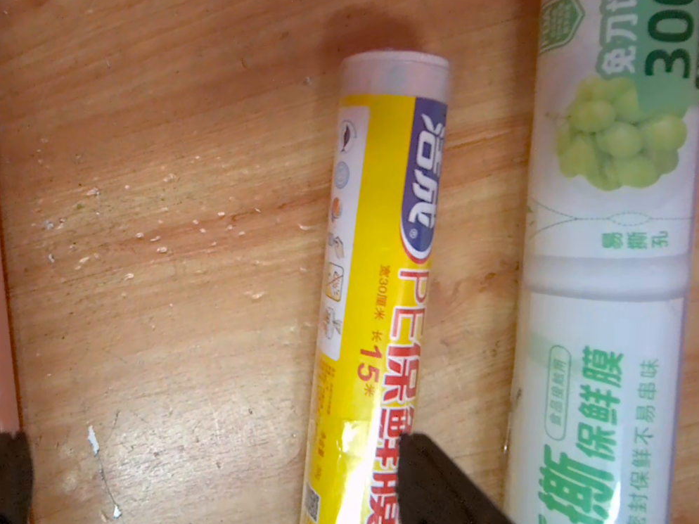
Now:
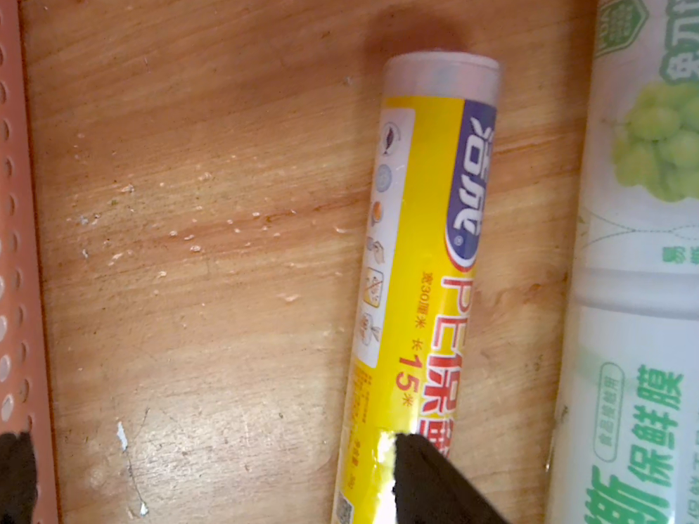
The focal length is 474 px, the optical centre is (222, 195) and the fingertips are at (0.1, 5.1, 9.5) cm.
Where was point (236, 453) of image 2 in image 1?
[207, 451]
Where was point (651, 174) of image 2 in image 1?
[590, 165]
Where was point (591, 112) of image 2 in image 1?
[537, 107]
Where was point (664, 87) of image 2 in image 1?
[599, 82]
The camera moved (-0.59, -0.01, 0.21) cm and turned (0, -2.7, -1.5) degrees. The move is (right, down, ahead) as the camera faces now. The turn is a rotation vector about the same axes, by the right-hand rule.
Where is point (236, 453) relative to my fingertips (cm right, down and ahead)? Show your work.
In image 1: (207, 451)
Lens distortion: small
Without the rotation = (207, 451) rotated by (0, 2.7, 1.5) degrees = (223, 451)
Disparity in x = 223 - 236 = -13 px
Pixels from centre = 223 - 222 = 1 px
Depth = (focal length * move right - pixels from centre * move ahead) / disparity = (474 * (-0.59) - 1 * 0.21) / (-13) = (-279.66 - 0.21) / (-13) = -279.87 / (-13) = 21.5 cm
Right of the camera: about 0.6 cm
Down from the camera: about 10.9 cm
Offset = (right, down, depth) - fingertips = (0.6, 10.9, 21.5) - (0.1, 5.1, 9.5) = (0.5, 5.8, 12.0) cm
Between the fingers? no
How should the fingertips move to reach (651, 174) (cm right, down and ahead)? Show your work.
In image 1: (590, 165)
Lens distortion: small
Without the rotation = (590, 165) rotated by (0, 2.7, 1.5) degrees = (628, 174)
Disparity in x = 628 - 651 = -23 px
Pixels from centre = 628 - 222 = 406 px
Depth = (focal length * move right - pixels from centre * move ahead) / disparity = (474 * (-0.59) - 406 * 0.21) / (-23) = (-279.66 - 85.26) / (-23) = -364.92 / (-23) = 15.9 cm
Right of the camera: about 14.5 cm
Down from the camera: about -0.6 cm
Offset = (right, down, depth) - fingertips = (14.5, -0.6, 15.9) - (0.1, 5.1, 9.5) = (14.4, -5.7, 6.4) cm
Between the fingers? no
